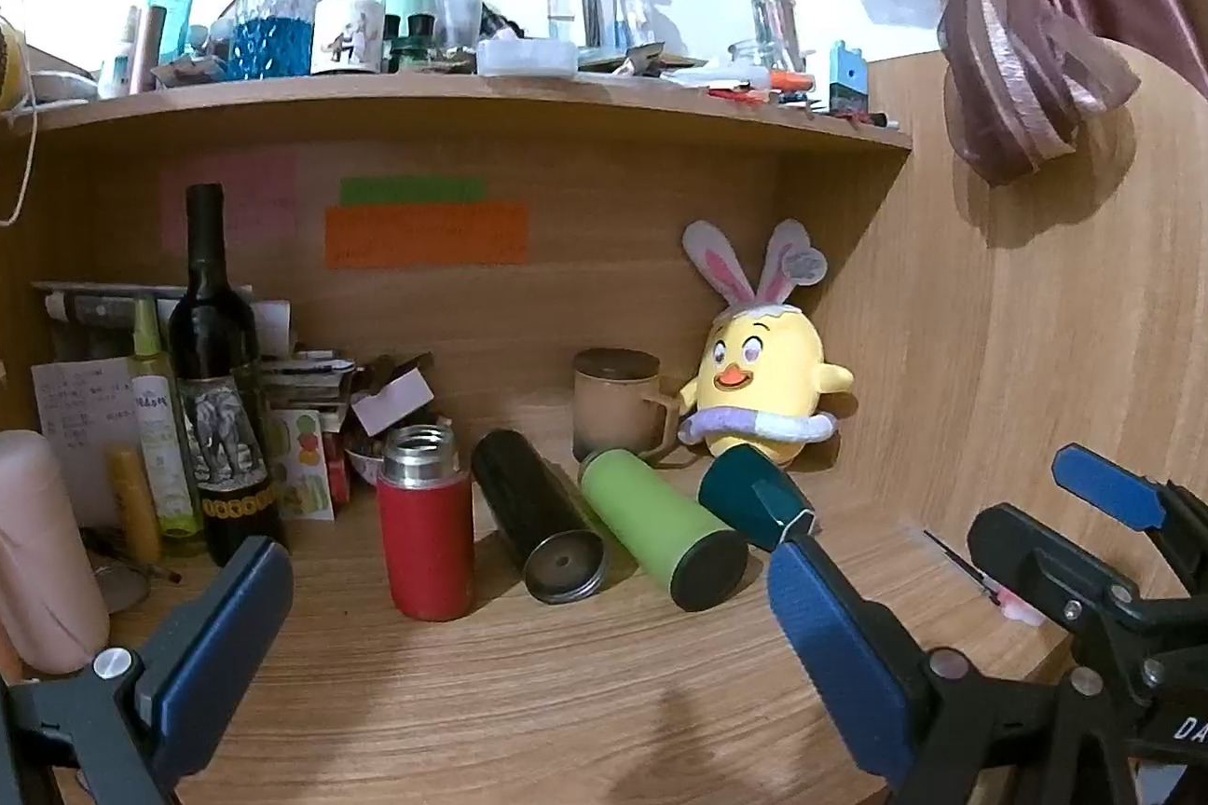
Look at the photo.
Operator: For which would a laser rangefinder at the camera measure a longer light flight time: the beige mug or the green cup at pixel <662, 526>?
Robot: the beige mug
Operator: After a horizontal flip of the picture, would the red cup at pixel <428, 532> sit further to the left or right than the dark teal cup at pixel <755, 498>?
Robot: right
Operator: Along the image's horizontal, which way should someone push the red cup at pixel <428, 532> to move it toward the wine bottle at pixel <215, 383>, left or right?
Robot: left
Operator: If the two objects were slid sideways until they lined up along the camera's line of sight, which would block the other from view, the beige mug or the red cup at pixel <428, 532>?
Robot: the red cup
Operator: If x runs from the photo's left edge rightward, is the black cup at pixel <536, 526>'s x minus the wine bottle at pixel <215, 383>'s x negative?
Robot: no
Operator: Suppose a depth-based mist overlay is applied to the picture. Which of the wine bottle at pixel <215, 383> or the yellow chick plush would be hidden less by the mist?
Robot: the wine bottle
